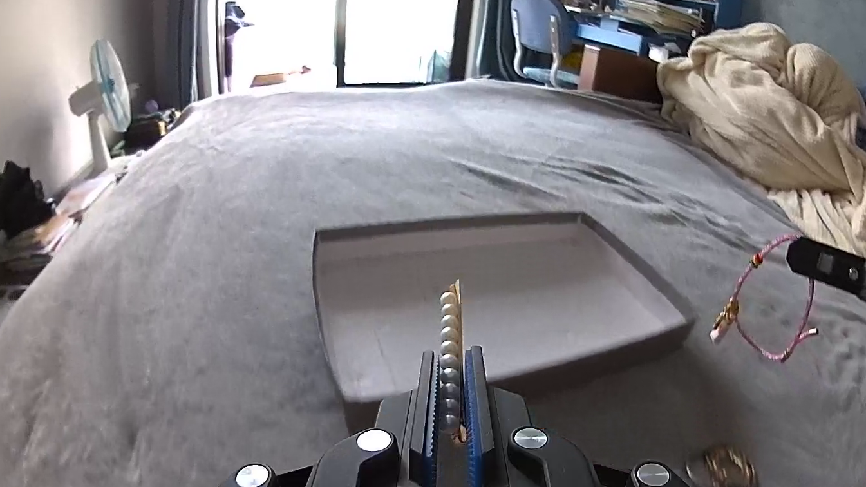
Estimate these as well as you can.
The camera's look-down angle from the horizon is 32 degrees.
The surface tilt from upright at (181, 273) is 90 degrees.
